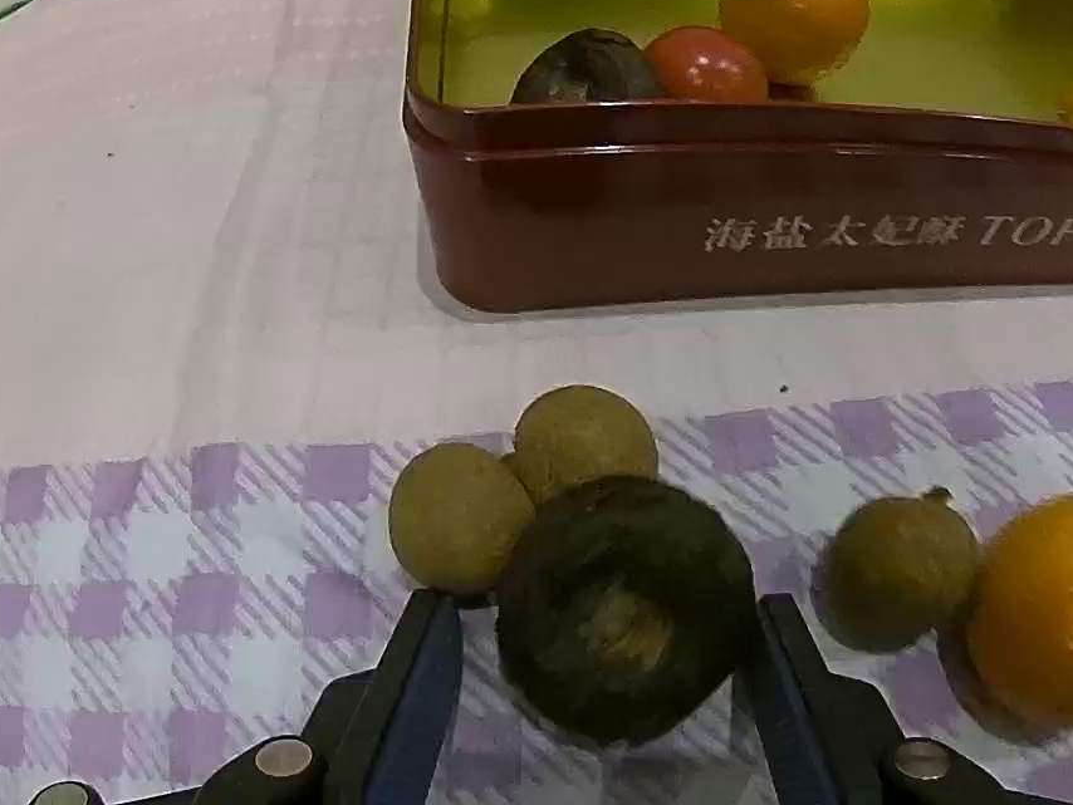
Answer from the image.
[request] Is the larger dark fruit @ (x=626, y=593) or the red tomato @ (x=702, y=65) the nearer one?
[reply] The larger dark fruit.
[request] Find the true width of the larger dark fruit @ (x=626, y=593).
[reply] 36 mm.
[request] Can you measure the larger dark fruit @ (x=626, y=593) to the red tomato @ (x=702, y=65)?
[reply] 119 mm.
